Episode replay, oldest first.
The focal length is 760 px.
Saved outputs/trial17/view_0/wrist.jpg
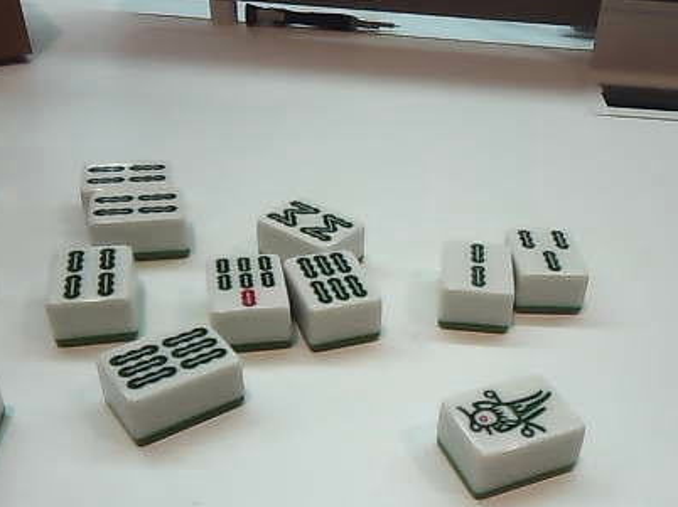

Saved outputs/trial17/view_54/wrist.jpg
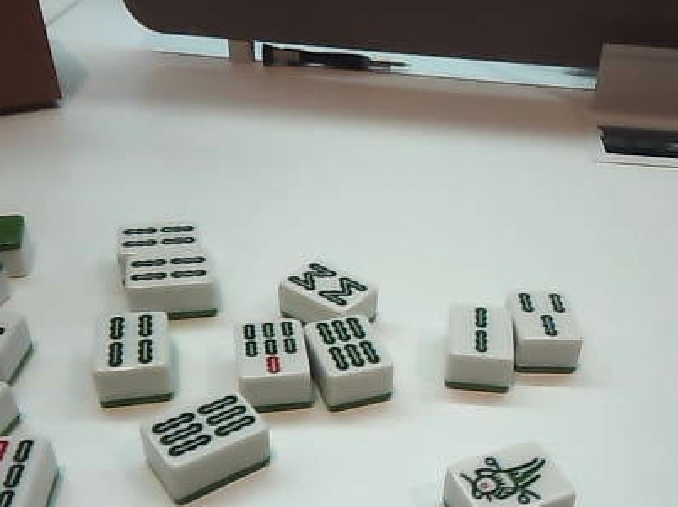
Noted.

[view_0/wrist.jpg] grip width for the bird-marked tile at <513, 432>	0.049 m
